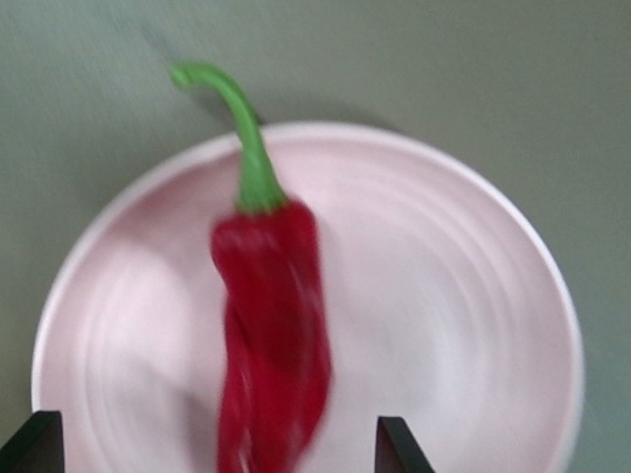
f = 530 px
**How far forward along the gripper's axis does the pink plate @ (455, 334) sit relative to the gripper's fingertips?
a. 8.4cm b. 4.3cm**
b.

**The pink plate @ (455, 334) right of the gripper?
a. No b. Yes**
b.

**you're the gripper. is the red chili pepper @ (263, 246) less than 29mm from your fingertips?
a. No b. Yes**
a.

